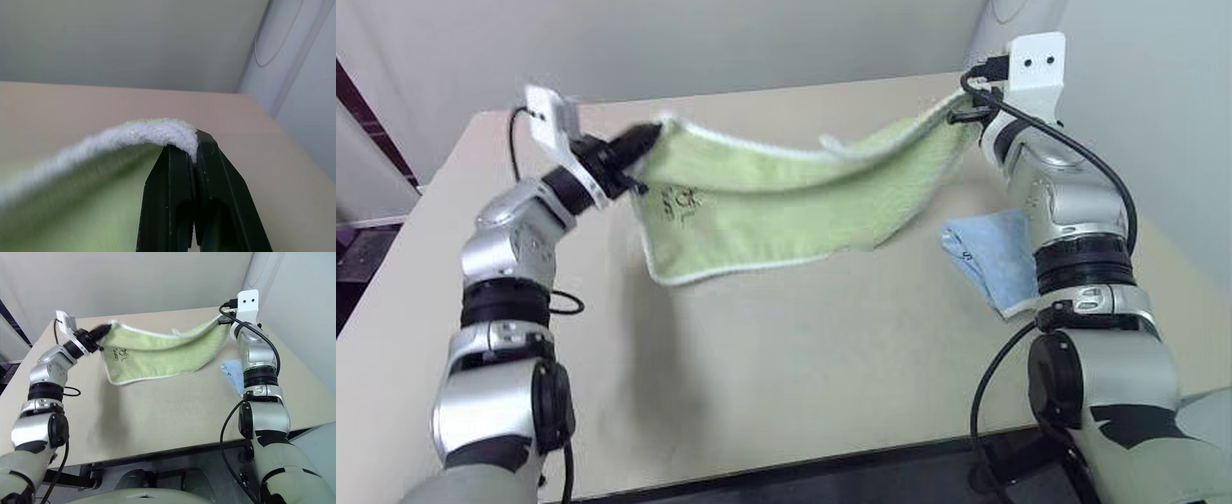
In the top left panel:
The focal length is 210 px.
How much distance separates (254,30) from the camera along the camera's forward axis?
0.779m

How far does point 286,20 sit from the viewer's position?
649 mm

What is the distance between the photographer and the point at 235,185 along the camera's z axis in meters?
0.065

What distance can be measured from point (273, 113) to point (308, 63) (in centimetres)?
19.5

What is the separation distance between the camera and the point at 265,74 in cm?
74.8

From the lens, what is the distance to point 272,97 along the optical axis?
2.397 feet

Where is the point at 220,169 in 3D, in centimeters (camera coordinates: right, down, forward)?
(1.8, 1.4, 6.8)

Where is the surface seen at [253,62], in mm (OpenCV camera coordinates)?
(338, -243, 796)

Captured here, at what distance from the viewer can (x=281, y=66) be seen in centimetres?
68.1

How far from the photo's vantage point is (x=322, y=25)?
55.5 centimetres

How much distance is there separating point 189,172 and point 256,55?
82.8 centimetres

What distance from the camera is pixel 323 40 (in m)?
0.554

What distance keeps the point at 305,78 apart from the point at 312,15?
0.172 metres

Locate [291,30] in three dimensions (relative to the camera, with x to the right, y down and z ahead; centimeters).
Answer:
(39.0, -29.5, 63.7)

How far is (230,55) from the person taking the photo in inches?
32.31

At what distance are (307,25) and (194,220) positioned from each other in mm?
740

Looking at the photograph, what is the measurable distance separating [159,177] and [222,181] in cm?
2.0

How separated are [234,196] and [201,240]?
19 mm
